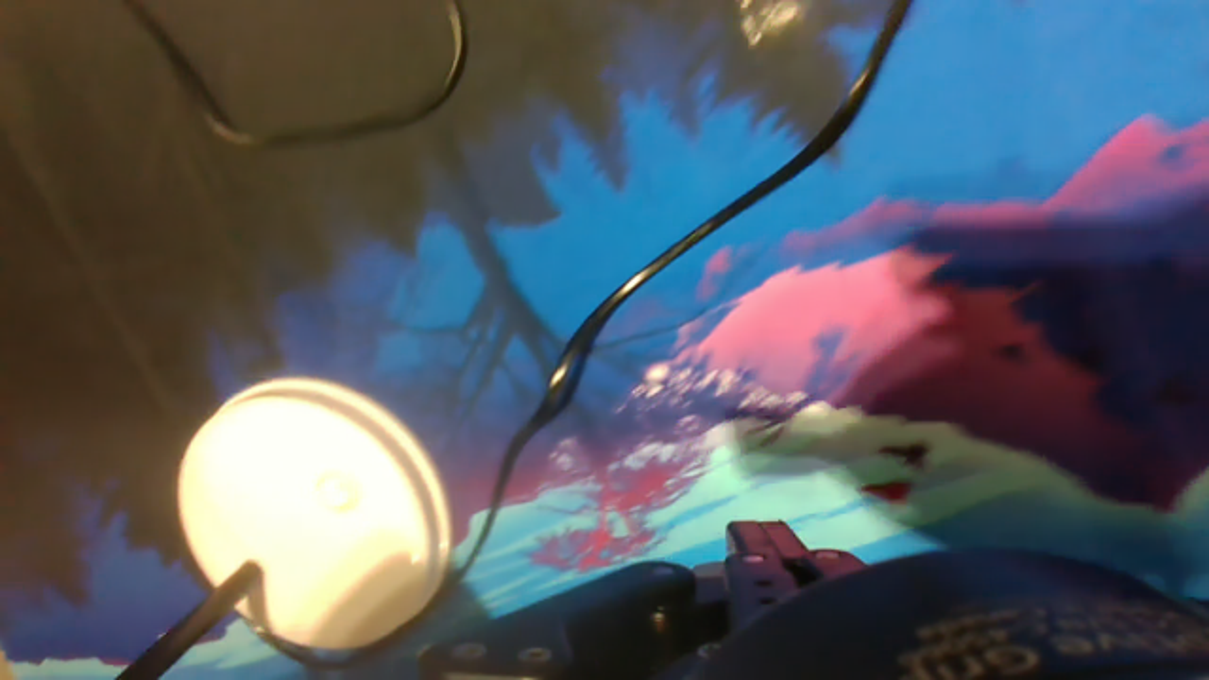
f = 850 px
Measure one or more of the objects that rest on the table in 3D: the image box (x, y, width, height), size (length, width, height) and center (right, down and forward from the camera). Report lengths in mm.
1. round white lamp: [179, 378, 272, 272], [137, 129, 30], [-144, 87, 433] mm

